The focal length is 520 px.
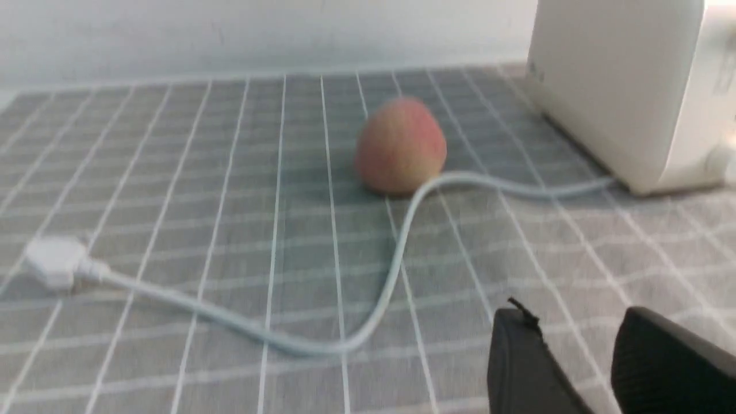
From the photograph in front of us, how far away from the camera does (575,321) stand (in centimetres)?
34.4

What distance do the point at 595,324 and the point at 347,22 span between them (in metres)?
0.494

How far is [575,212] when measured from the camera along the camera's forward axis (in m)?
0.456

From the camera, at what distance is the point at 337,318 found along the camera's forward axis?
1.099ft

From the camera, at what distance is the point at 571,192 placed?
1.543ft

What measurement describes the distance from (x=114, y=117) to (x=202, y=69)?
0.148 m

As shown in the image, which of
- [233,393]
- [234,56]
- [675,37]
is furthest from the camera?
[234,56]

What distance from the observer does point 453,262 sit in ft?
1.281

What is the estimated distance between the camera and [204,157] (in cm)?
50.5

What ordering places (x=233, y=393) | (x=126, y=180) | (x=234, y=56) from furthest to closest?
(x=234, y=56) → (x=126, y=180) → (x=233, y=393)

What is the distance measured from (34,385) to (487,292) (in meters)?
0.279

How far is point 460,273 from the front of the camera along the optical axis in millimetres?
380

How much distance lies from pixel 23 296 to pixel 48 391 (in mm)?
88

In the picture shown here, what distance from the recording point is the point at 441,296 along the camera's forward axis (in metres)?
0.358

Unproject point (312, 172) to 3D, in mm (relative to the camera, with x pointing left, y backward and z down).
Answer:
(57, -494, -39)

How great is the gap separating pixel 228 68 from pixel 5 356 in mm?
475

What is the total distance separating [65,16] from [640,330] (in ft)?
2.364

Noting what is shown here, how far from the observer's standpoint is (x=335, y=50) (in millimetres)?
690

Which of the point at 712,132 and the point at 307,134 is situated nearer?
the point at 712,132

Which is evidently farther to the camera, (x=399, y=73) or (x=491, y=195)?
(x=399, y=73)

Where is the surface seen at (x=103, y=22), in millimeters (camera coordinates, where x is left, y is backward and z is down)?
(327, -636, -233)

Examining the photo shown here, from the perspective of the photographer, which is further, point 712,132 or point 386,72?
point 386,72

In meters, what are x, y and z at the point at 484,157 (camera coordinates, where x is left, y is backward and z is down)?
(-0.113, -0.519, -0.056)
